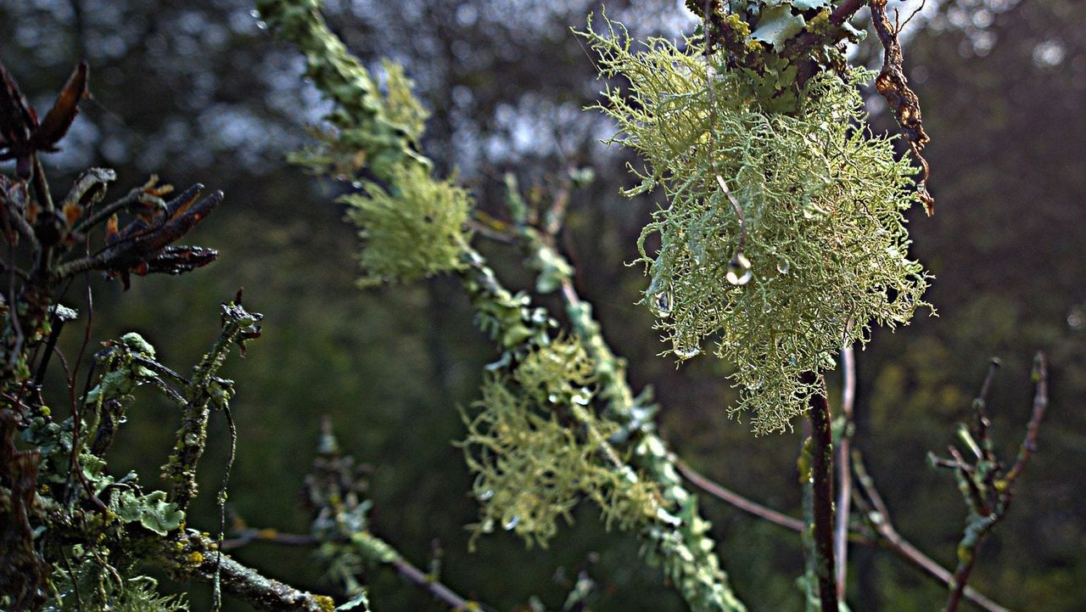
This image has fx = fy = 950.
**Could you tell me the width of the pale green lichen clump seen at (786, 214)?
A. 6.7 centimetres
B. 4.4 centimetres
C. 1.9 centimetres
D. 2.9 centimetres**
B

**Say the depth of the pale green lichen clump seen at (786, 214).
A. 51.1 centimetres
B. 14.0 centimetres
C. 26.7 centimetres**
B

